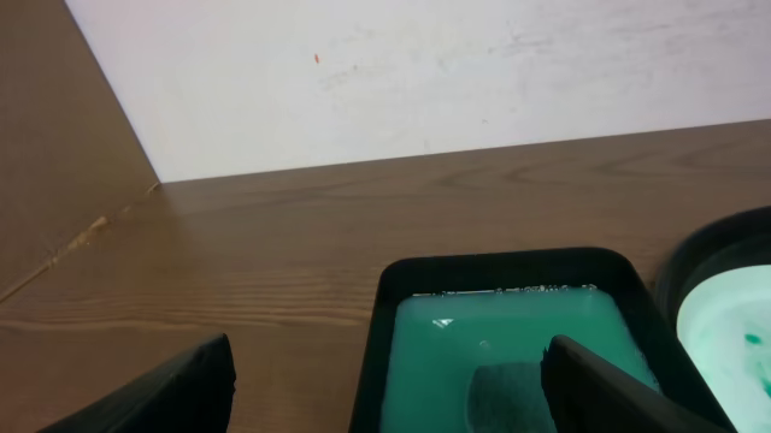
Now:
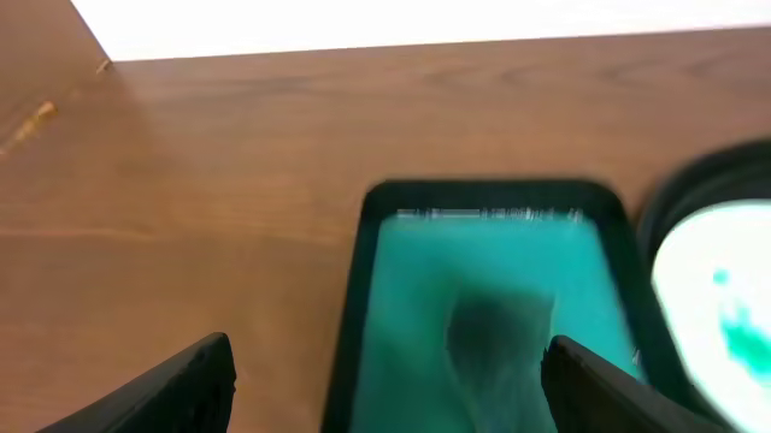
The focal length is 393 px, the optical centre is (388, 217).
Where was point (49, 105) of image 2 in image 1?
[103, 219]
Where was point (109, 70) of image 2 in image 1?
[157, 190]
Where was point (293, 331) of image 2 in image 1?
[309, 413]
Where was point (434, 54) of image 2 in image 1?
[443, 162]
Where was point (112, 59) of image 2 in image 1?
[162, 181]
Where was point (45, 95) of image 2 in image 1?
[101, 211]
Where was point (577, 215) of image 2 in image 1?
[591, 290]
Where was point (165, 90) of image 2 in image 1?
[204, 203]
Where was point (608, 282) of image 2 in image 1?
[633, 350]
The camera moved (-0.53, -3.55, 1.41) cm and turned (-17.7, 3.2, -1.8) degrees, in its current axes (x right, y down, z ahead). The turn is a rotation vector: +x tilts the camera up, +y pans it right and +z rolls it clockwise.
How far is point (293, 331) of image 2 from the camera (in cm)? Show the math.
In image 1: (309, 413)
Lens distortion: small
With the camera's turn undone = (309, 413) rotated by (17.7, -3.2, 1.8) degrees = (291, 277)
Shift in y = 277 - 331 = -54 px
Pixels from centre = 277 - 217 = 60 px
Depth = (focal length * move down - pixels from centre * move ahead) / shift = (393 * (-3.55) - 60 * 1.41) / (-54) = (-1395.15 - 84.6) / (-54) = -1479.75 / (-54) = 27.4 cm
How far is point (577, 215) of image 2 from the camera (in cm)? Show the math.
In image 1: (591, 290)
Lens distortion: small
With the camera's turn undone = (591, 290) rotated by (17.7, -3.2, 1.8) degrees = (561, 173)
Shift in y = 173 - 215 = -42 px
Pixels from centre = 173 - 217 = -44 px
Depth = (focal length * move down - pixels from centre * move ahead) / shift = (393 * (-3.55) - (-44) * 1.41) / (-42) = (-1395.15 - (-62.04)) / (-42) = -1333.11 / (-42) = 31.7 cm
